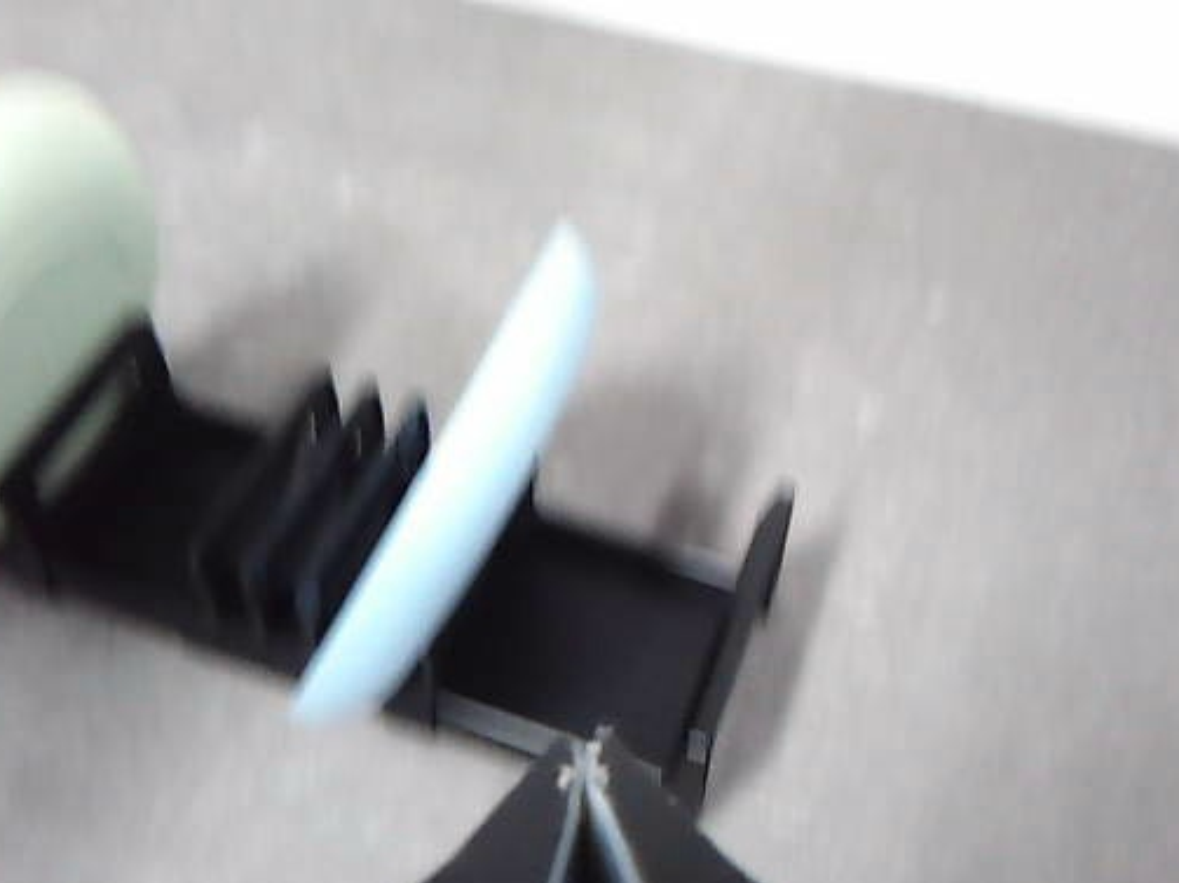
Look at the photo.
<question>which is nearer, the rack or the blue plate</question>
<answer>The blue plate</answer>
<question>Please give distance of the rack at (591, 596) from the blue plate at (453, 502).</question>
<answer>Approx. 7.3 in</answer>
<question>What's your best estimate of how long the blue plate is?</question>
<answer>Approx. 6.8 in</answer>
